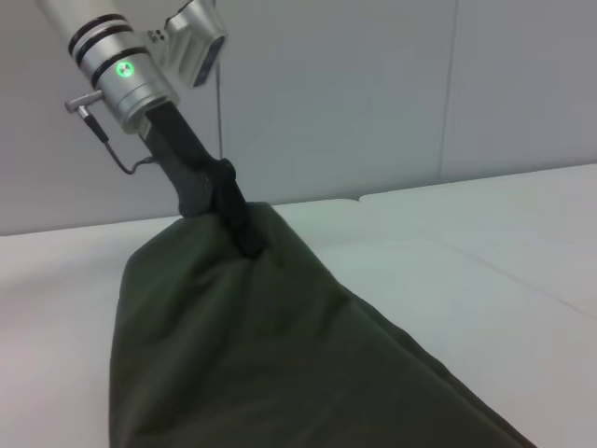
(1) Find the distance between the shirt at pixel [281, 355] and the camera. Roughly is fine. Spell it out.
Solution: forty-two centimetres
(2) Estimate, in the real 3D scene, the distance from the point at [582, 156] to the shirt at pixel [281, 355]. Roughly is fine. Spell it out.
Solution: ninety centimetres
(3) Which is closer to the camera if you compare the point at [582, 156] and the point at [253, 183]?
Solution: the point at [253, 183]
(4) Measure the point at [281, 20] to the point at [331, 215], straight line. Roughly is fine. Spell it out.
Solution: twenty-eight centimetres
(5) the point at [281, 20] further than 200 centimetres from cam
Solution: nope
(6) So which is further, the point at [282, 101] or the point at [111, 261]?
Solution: the point at [282, 101]
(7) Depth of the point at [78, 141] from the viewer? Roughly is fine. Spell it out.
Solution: seventy-three centimetres
